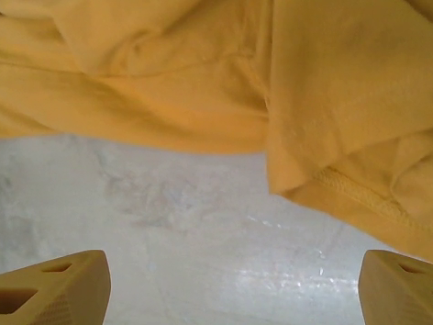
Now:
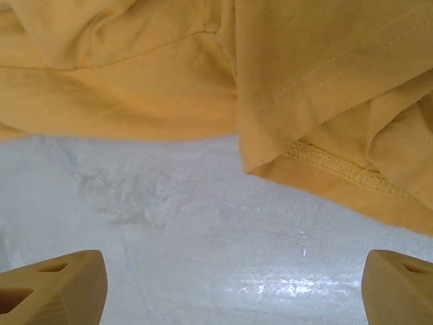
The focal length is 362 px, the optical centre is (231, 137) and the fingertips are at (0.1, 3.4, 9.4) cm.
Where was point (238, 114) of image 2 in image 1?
[268, 138]
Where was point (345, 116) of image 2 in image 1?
[371, 149]
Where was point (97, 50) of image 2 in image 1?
[133, 62]
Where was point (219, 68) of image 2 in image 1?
[251, 91]
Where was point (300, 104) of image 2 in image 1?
[328, 135]
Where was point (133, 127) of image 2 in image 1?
[162, 136]
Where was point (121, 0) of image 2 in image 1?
[159, 19]
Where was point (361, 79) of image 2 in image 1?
[390, 118]
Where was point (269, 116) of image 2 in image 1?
[297, 144]
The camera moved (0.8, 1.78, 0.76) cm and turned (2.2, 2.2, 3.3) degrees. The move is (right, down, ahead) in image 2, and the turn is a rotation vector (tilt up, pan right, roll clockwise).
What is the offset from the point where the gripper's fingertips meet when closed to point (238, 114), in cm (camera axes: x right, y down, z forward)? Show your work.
In image 1: (268, 138)
Lens distortion: small
Without the rotation = (268, 138) rotated by (-2.2, -2.2, -3.3) degrees = (254, 150)
Parallax in y = 150 - 114 = 36 px
Pixels from centre = 150 - 137 = 13 px
Depth = (focal length * move down - pixels from centre * move ahead) / parallax = (362 * 1.78 - 13 * 0.76) / 36 = (644.36 - 9.88) / 36 = 634.48 / 36 = 17.6 cm
Right of the camera = (x - centre x) * depth / focal length = (238 - 231) * 17.6 / 362 = 0.3 cm
Down from the camera = (y - centre y) * depth / focal length = (114 - 137) * 17.6 / 362 = -1.1 cm
From the fingertips = (right, down, depth) - fingertips = (0.3, -1.1, 17.6) - (0.1, 3.4, 9.4) = (0.2, -4.5, 8.2) cm
Between the fingers? no
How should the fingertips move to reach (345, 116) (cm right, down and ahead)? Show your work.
In image 1: (371, 149)
Lens distortion: small
Without the rotation = (371, 149) rotated by (-2.2, -2.2, -3.3) degrees = (356, 155)
Parallax in y = 155 - 116 = 39 px
Pixels from centre = 155 - 137 = 18 px
Depth = (focal length * move down - pixels from centre * move ahead) / parallax = (362 * 1.78 - 18 * 0.76) / 39 = (644.36 - 13.68) / 39 = 630.68 / 39 = 16.2 cm
Right of the camera = (x - centre x) * depth / focal length = (345 - 231) * 16.2 / 362 = 5.1 cm
Down from the camera = (y - centre y) * depth / focal length = (116 - 137) * 16.2 / 362 = -0.9 cm
From the fingertips = (right, down, depth) - fingertips = (5.1, -0.9, 16.2) - (0.1, 3.4, 9.4) = (5.0, -4.3, 6.8) cm
Between the fingers? no
